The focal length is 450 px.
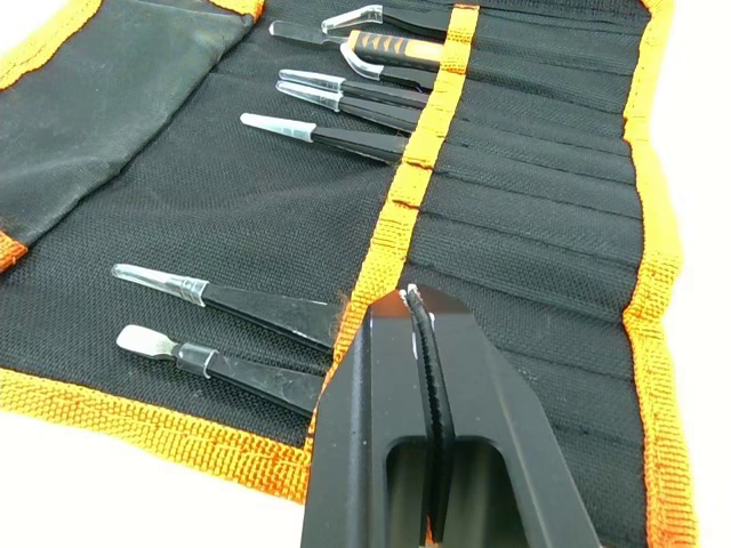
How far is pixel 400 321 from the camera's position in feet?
0.255

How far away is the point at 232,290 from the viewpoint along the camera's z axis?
0.117 m

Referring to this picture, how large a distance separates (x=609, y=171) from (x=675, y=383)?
70 mm

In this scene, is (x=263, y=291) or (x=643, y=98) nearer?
(x=263, y=291)

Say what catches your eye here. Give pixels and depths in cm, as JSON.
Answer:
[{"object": "orange strip", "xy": [400, 217], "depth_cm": 12.4}]

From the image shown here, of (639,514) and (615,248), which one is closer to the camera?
(639,514)

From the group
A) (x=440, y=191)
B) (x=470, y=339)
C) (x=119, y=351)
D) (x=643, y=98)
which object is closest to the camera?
(x=470, y=339)

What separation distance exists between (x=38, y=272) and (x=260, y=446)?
7.7 centimetres

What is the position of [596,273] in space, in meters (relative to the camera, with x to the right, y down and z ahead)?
(0.059, 0.000, 0.112)

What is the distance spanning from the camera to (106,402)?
0.323 ft

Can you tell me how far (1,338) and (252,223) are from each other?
0.069m

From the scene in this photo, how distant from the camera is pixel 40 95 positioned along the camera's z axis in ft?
0.520

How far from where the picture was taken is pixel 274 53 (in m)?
0.176

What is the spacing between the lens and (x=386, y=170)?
13.8cm

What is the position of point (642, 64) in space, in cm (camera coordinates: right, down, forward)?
(11.0, -8.2, 17.4)

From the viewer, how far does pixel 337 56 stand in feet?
0.570

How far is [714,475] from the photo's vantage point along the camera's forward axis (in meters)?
0.089

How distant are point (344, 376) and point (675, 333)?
8.8 cm
